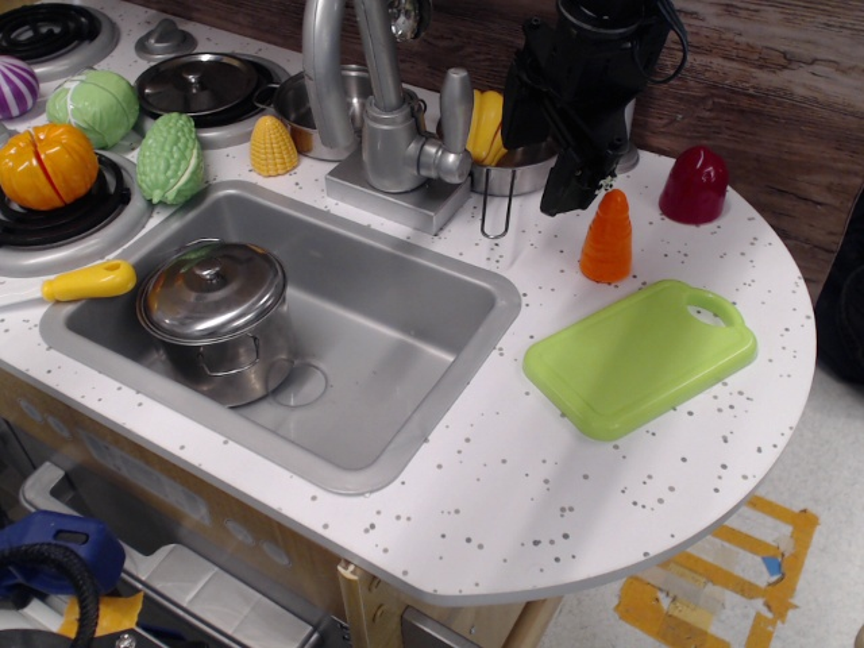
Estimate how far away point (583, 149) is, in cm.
40.5
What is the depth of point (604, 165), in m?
0.397
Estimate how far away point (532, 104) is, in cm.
45.7
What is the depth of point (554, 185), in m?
0.423
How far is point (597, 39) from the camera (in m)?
0.373
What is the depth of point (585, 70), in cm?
38.6
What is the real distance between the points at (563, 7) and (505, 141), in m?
0.109
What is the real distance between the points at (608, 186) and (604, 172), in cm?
1.0
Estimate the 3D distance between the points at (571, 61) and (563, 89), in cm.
1.6
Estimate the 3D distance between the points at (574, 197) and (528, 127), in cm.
5.6
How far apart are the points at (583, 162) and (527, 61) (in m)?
0.075
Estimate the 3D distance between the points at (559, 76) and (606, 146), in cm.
4.4
